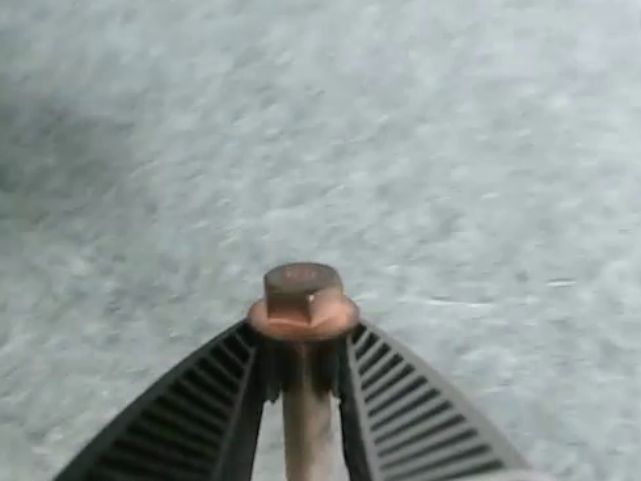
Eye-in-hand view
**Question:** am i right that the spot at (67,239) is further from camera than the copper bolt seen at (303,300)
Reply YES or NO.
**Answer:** YES

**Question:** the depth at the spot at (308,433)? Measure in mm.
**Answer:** Its depth is about 116 mm.

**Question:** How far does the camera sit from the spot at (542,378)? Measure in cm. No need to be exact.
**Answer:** It's 26 cm away.

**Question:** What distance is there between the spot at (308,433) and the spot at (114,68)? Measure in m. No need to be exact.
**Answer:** It's about 0.19 m.

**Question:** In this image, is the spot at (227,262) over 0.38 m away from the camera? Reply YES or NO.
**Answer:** NO

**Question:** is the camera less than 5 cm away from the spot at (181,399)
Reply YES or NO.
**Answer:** NO

